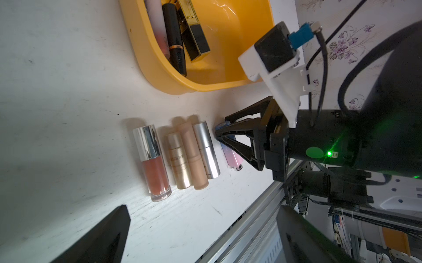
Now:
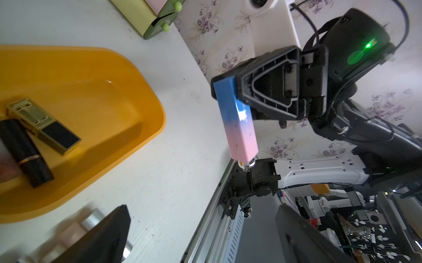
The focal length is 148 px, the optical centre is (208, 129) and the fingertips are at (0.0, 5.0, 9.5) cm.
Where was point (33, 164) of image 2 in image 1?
[178, 53]
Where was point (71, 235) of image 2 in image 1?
[185, 131]
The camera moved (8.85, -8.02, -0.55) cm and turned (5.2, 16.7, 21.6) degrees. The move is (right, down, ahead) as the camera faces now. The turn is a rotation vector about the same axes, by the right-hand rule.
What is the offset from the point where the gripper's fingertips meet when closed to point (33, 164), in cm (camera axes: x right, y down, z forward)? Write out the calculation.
Match in image 1: (178, 53)
Lens distortion: small, but non-square pixels can throw off triangulation
Depth by eye ≈ 16.9 cm
Right of the camera ≈ -20.0 cm
Down from the camera ≈ 3.8 cm
From the fingertips = (right, down, depth) - fingertips = (-20.0, 3.8, 16.9) - (0.0, 5.0, 9.5) = (-20.0, -1.2, 7.4) cm
Between the fingers? no
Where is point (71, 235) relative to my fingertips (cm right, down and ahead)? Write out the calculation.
Match in image 1: (185, 131)
Lens distortion: small, but non-square pixels can throw off triangulation
Depth by eye ≈ 17.5 cm
Right of the camera ≈ -16.2 cm
Down from the camera ≈ 11.7 cm
From the fingertips = (right, down, depth) - fingertips = (-16.2, 11.7, 17.5) - (0.0, 5.0, 9.5) = (-16.2, 6.7, 8.0) cm
Between the fingers? no
